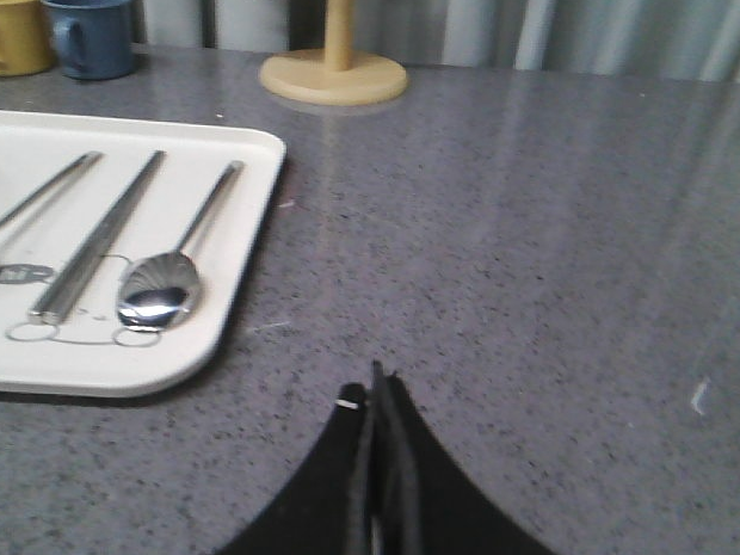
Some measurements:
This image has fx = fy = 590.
From the lens, the spoon located at x=160, y=289 is about 28.5 centimetres away.
In this photo, of point x=738, y=13 and point x=684, y=526, the one closer to the camera is point x=684, y=526.
In the depth comparison of point x=517, y=412 and point x=414, y=310, the closer one is point x=517, y=412.
Of point x=350, y=16 and point x=449, y=492, nearest the camera position is point x=449, y=492.
From the viewpoint of this photo, point x=534, y=425 is 24.6 centimetres away.
